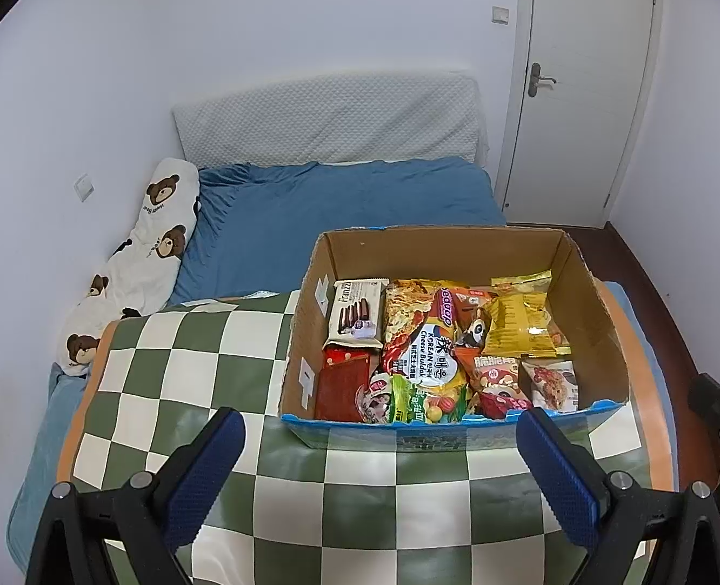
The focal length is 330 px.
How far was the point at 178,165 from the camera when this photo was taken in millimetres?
1285

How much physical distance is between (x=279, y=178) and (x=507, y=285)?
1.286 metres

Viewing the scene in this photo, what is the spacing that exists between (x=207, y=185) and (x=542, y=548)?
175.3cm

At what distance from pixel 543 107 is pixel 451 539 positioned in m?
1.800

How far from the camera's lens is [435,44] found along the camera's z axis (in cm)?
116.1

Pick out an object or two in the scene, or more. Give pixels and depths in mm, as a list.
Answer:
- checkered tablecloth (187, 377): 381 mm

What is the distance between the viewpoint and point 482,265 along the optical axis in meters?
0.428

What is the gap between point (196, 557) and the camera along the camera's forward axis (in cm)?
24.9

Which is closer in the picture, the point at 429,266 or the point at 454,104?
the point at 429,266

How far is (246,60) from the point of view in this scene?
1.210 m

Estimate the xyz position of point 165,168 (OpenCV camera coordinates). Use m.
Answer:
(-0.888, -0.568, 1.246)

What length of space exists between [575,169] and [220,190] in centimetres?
191.4

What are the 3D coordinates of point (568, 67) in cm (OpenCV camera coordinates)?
(99.5, -113.9, 111.1)

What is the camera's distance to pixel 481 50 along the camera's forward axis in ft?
3.773

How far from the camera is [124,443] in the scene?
0.324m

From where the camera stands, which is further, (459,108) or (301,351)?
(459,108)

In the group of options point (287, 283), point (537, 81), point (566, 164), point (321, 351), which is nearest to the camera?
point (321, 351)

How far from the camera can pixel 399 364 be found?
368 millimetres
